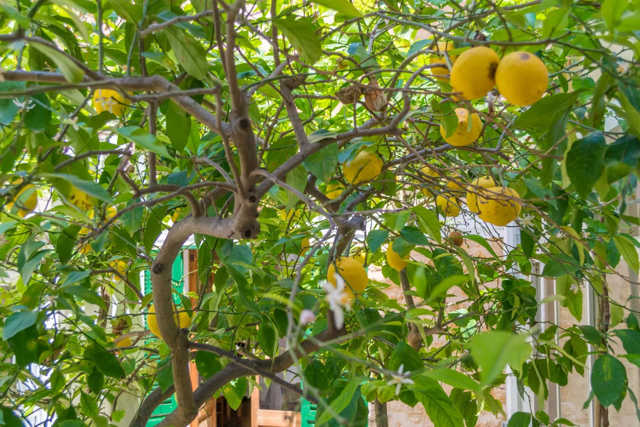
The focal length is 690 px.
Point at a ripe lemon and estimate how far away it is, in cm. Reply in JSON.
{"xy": [521, 78], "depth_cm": 85.1}
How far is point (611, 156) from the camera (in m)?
0.925
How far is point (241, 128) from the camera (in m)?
0.990
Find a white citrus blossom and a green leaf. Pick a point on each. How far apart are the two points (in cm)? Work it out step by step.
White citrus blossom: pixel (337, 299), depth ≈ 62.7 cm
Green leaf: pixel (84, 186), depth ≈ 84.1 cm
Offset in the image plane ≈ 32.1 cm
Depth offset = 84.1 - 62.7 = 21.4 cm
Straight-line distance = √(offset in the image plane² + depth offset²) = √(32.1² + 21.4²) = 38.6 cm
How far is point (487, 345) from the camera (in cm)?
62.8
